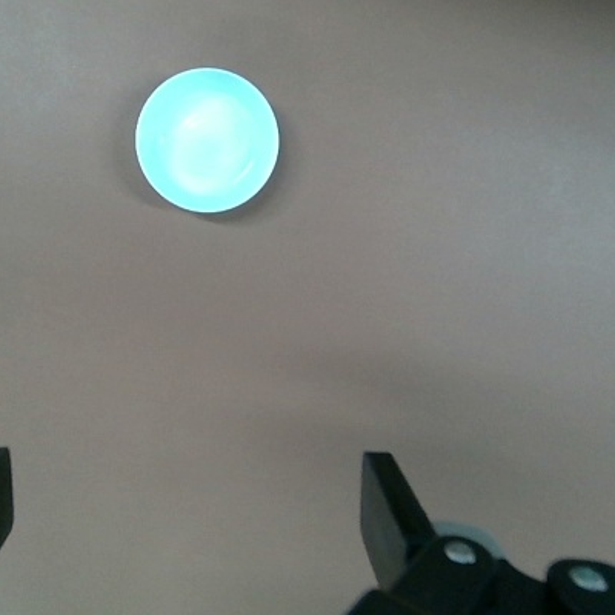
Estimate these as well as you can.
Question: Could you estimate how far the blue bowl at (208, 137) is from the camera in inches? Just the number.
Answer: 20.9

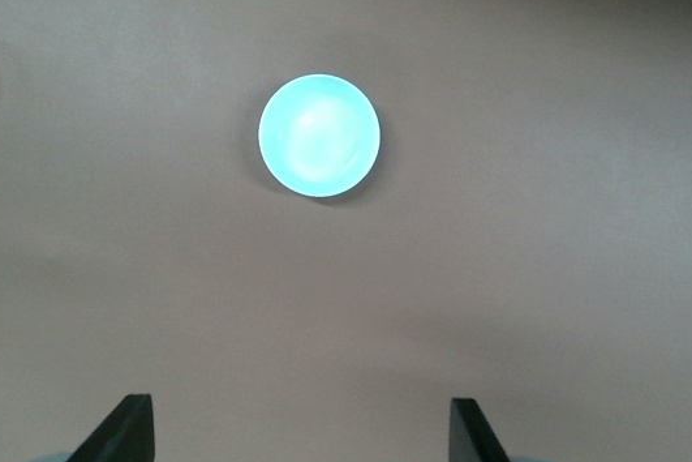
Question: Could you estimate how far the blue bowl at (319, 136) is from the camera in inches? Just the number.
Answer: 21.0

